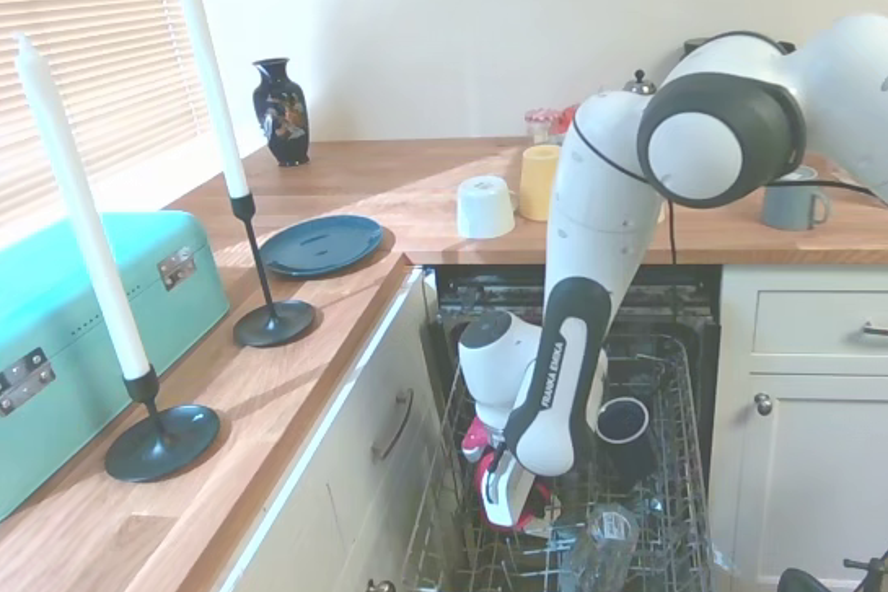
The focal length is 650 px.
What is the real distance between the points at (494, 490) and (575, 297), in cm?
32.4
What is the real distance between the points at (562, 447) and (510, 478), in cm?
17.2
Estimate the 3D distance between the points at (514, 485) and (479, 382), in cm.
16.2
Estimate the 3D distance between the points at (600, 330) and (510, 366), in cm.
17.8
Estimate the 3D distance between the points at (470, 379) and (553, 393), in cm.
14.8
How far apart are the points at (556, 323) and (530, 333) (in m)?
0.14
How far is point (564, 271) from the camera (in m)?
0.65
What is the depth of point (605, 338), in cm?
65.0
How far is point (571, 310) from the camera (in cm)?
64.2
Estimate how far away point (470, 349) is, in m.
0.77
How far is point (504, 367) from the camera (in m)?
0.78
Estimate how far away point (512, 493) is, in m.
0.83
